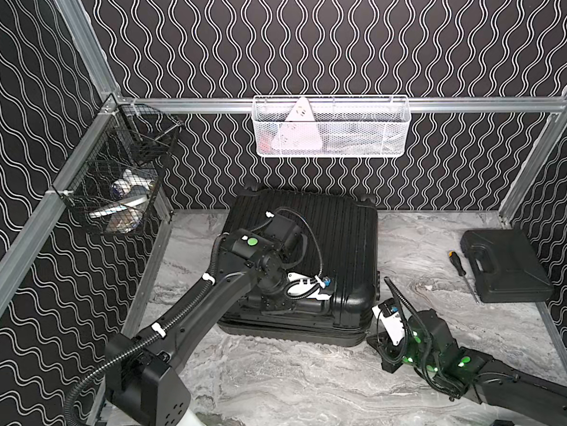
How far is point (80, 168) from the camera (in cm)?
76.8
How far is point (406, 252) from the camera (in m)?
1.12
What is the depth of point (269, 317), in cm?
80.7
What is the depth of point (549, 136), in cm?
100.0
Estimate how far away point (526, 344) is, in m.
0.93
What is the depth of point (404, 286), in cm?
104.3
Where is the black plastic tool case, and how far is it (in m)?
(505, 265), 1.020 m
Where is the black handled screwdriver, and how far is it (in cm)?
(456, 259), 107.9 cm
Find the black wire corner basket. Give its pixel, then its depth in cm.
(112, 186), 85.5 cm
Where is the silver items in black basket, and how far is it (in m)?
(129, 193), 0.875 m
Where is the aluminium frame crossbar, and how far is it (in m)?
(126, 103), 0.927 m
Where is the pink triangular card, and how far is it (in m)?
(299, 132), 0.885 m
